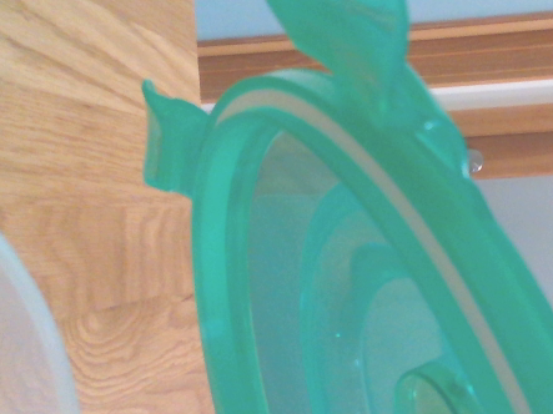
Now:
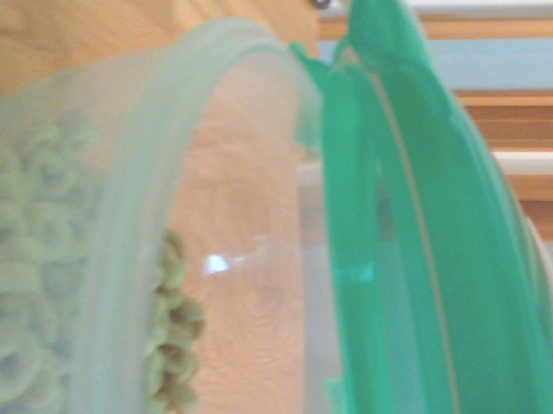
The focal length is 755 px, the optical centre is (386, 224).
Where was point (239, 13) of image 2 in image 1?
[42, 1]
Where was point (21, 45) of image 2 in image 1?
out of view
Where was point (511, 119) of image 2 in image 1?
[493, 49]
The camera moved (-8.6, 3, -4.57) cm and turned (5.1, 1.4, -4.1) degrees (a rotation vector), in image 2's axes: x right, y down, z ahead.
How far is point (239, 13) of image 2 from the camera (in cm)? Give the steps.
In image 1: (42, 1)
Lens distortion: small
Without the rotation = (42, 1) rotated by (-5.1, -1.4, 4.1) degrees = (42, 46)
Shift in x = 42 - 239 = -197 px
Pixels from centre = 42 - 386 = -344 px
Depth = (focal length × move right - pixels from centre × move ahead) / shift = (755 × (-8.6) - (-344) × (-4.57)) / (-197) = (-6493 - 1572.08) / (-197) = -8065.08 / (-197) = 40.9 cm
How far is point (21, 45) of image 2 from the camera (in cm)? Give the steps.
In image 1: out of view, so can't triangulate
Depth by eye ≈ 23.0 cm
